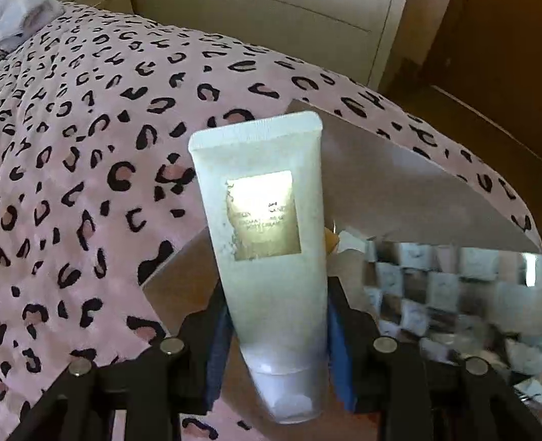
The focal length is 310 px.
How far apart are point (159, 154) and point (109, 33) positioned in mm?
374

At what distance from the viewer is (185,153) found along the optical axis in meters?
0.317

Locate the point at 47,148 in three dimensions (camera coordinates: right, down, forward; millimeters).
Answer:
(-300, -91, 332)

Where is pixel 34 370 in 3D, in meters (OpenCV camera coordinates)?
(-0.234, 0.151, 0.215)

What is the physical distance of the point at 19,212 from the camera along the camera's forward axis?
29.3cm

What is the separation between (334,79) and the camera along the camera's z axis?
0.387 meters

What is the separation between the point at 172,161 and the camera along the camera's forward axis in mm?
311

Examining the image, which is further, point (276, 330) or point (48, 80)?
point (48, 80)

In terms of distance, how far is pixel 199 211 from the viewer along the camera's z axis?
28.8 cm

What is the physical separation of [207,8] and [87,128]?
975 mm

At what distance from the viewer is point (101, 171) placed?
12.03 inches

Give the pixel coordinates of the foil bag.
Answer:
(491, 292)

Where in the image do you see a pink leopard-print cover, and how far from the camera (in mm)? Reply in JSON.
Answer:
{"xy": [33, 170], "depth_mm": 319}

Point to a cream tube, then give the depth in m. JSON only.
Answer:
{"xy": [267, 252], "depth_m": 0.095}

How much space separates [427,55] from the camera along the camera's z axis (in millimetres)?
1064

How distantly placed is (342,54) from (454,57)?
55.6 cm

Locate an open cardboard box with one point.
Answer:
(388, 191)

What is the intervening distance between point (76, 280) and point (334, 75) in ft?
1.348

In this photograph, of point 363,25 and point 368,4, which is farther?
point 363,25

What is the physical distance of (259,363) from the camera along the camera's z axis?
10.1cm
